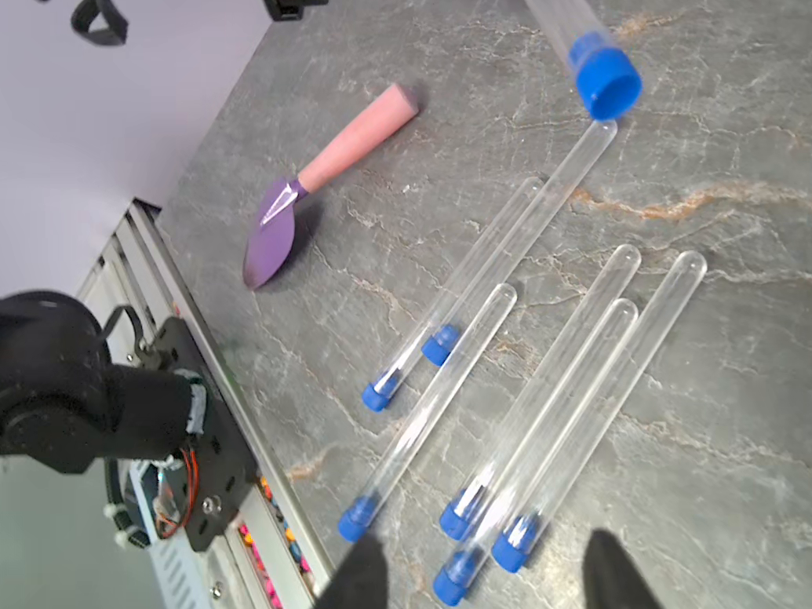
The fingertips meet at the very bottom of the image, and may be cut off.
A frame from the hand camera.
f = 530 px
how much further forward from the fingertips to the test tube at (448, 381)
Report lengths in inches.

7.0 in or so.

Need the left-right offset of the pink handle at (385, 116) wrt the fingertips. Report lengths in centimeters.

Looks like 7.1 cm left.

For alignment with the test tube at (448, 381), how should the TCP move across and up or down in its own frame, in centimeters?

You'd move 2.0 cm left and 9.8 cm down.

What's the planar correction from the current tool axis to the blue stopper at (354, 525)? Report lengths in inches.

Shift 2.8 in left and 6.4 in down.

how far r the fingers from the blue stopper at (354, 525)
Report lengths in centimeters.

Around 22.6 cm to the blue stopper at (354, 525).

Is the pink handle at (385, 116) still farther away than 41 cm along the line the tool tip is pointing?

no

